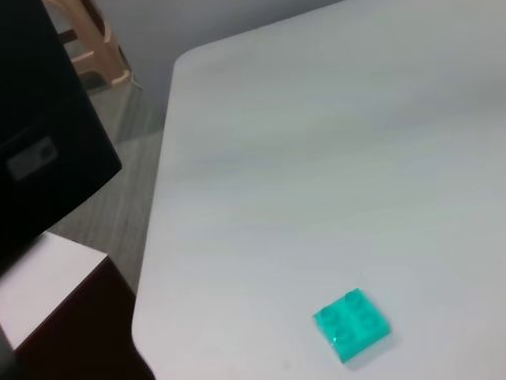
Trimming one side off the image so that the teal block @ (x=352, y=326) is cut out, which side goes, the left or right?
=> right
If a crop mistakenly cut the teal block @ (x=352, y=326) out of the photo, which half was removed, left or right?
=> right
